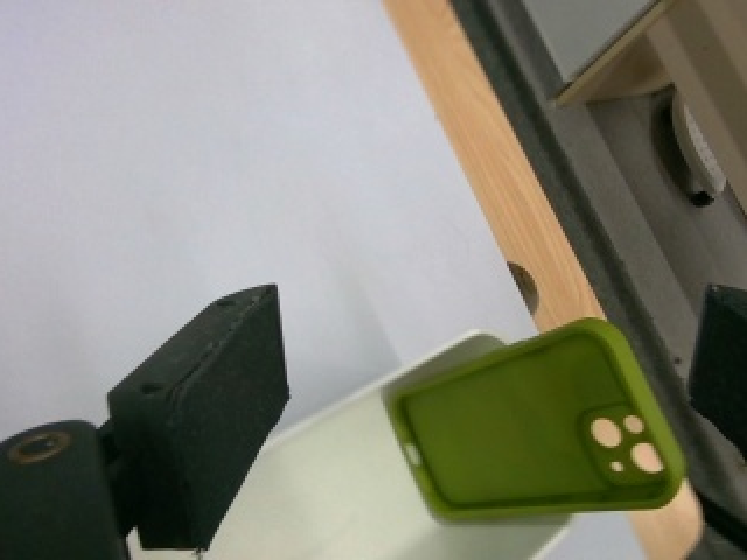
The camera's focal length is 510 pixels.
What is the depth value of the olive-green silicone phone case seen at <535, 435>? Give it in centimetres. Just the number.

22.8

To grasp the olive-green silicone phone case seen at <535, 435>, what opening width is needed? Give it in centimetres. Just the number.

7.6

